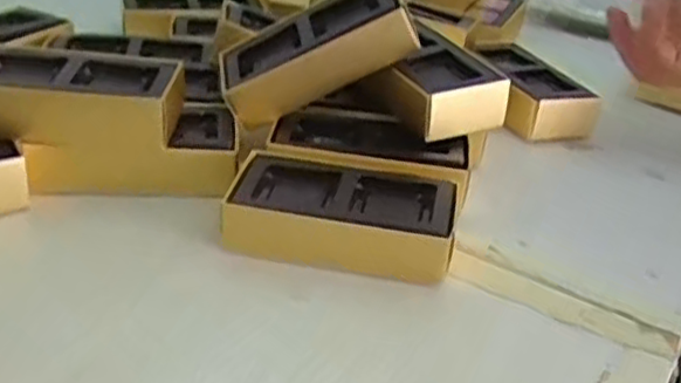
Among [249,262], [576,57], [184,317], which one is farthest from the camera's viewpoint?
[576,57]

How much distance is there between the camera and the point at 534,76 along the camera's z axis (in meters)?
0.589

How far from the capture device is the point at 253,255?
40.7 cm

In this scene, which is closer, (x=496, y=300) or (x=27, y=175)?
(x=496, y=300)

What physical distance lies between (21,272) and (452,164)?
0.742 feet

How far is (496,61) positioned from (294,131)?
0.207 meters

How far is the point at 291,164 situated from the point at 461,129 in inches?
4.15

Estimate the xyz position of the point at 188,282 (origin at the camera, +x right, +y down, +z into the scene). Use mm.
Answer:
(-72, 43, 384)

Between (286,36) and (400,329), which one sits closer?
(400,329)

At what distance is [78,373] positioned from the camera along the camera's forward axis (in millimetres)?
331

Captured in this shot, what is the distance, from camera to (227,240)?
0.406 meters

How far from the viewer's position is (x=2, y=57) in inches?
17.72

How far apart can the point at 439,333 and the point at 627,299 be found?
0.342 feet

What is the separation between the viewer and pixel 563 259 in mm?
433

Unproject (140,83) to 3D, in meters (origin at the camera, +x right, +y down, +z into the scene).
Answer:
(-0.111, -0.060, 0.450)

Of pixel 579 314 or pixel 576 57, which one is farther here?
pixel 576 57

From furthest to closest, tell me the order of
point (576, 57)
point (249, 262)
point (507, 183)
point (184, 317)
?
point (576, 57) > point (507, 183) > point (249, 262) > point (184, 317)

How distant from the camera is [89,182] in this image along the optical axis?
16.97 inches

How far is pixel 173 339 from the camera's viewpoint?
0.354 meters

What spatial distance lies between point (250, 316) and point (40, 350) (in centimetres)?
9.0

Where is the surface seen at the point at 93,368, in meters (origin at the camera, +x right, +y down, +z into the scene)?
(-0.102, 0.073, 0.335)

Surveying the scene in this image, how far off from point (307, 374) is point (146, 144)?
0.156 metres

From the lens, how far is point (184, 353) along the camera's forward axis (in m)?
0.348
